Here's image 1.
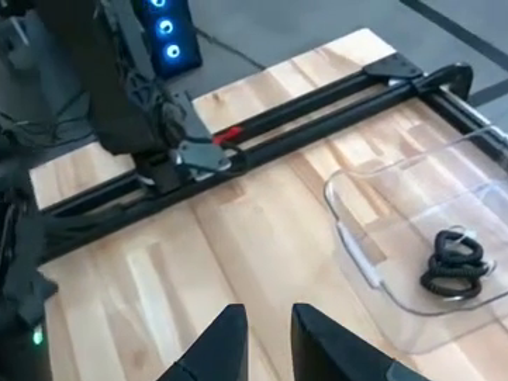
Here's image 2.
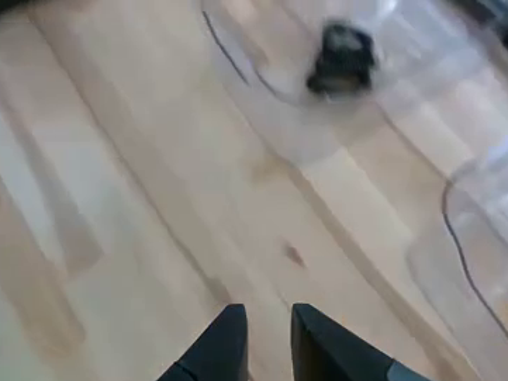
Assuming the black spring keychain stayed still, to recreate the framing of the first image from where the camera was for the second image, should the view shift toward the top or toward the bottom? toward the top
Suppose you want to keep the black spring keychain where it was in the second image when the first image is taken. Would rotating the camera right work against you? no
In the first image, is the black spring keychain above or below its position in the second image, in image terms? below
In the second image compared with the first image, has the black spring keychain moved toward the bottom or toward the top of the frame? toward the top
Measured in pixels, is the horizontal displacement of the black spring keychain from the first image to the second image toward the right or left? left
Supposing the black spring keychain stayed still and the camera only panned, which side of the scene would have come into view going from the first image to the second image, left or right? right
